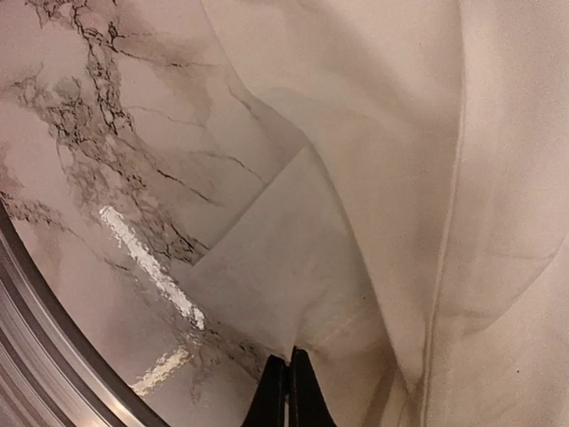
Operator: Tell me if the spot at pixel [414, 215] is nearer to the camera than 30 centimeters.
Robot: Yes
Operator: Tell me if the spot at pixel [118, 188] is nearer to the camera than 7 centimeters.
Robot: No
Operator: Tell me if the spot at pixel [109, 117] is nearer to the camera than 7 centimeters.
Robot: No
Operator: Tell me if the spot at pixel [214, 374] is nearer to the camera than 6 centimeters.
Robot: No
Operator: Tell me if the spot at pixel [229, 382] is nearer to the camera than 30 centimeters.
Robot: Yes
